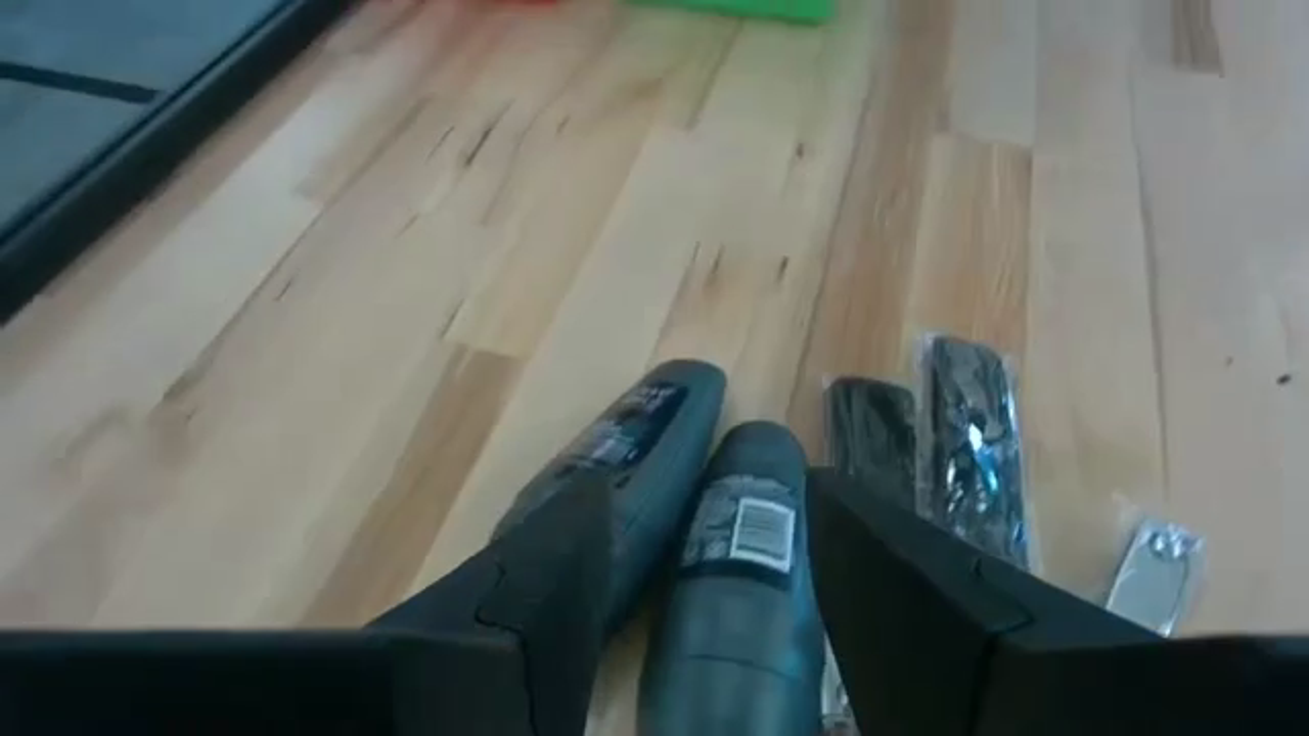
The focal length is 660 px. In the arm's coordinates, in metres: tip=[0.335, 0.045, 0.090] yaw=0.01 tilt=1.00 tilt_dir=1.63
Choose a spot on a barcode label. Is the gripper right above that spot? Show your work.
Barcode label: at (765, 520)
Going straight down, the gripper lands at: (721, 609)
Gap right in the picture ≈ 0.013 m
Gap up in the picture ≈ 0.026 m
Picture right, in the arm's axes = (cos(yaw), sin(yaw)) = (cos(0.01), sin(0.01)) = (1.000, 0.010)
Picture up, in the arm's axes = (-sin(yaw), cos(yaw)) = (-0.010, 1.000)
Move = gap right × picture right + gap up × picture up = 0.013 × (1.000, 0.010) + 0.026 × (-0.010, 1.000) = (0.013, 0.026) m
Target = tip + move = (0.335, 0.045) + (0.013, 0.026) = (0.348, 0.071) m
Distance to move = √(0.013² + 0.026²) = 0.029 m
Lined up (within 0.02 m)? 0.029 ≥ 0.02, so no
